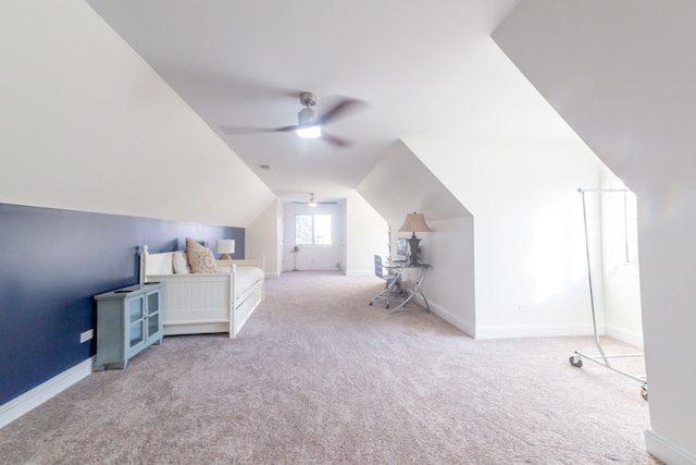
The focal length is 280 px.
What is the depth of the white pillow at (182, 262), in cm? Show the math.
Edges: (181, 251), (181, 274)
Real size ≈ 30.3 cm
Size in pixels = 274 − 251 = 23 px
Distance = focal length × real size ÷ size in pixels = 280 × 30.3 ÷ 23 = 368.9 cm
